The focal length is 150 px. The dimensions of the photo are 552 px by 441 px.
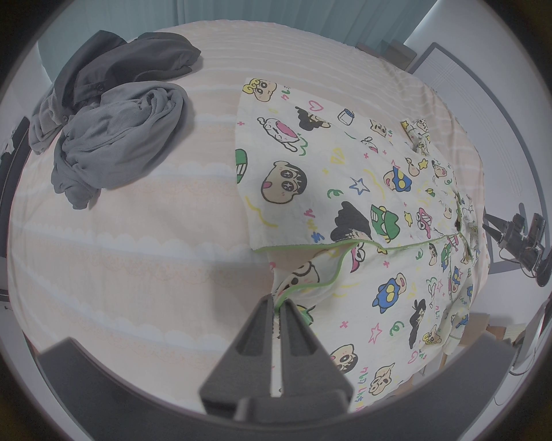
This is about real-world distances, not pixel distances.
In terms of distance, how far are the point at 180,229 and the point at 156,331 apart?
9.2 centimetres

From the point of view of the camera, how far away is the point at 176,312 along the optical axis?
94 mm

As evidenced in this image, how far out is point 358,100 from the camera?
0.229 m

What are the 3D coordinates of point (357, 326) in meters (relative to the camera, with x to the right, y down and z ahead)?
(0.079, 0.102, 0.113)

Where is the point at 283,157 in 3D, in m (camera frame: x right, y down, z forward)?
(0.008, -0.063, 0.141)

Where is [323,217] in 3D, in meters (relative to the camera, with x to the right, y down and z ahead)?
(0.042, -0.002, 0.128)

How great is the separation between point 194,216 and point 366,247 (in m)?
0.166

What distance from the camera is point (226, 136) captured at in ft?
0.470

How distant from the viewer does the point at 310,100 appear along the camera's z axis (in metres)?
0.183

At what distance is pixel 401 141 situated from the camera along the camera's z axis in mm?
214

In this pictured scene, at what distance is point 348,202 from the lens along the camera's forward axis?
143mm

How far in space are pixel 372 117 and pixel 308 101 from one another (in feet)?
0.474

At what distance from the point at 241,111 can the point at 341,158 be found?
131mm

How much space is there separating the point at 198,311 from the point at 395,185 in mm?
267

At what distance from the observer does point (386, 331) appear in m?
0.116

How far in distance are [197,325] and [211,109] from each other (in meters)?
0.233

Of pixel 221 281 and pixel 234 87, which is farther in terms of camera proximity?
pixel 234 87

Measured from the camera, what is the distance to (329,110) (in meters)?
0.185

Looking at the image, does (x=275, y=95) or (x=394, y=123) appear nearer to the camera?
(x=275, y=95)

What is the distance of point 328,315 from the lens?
0.113 meters

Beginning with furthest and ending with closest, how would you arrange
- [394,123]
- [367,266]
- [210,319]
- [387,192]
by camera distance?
[394,123]
[387,192]
[367,266]
[210,319]

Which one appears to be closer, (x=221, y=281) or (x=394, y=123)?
(x=221, y=281)

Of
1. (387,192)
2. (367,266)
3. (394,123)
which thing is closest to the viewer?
(367,266)
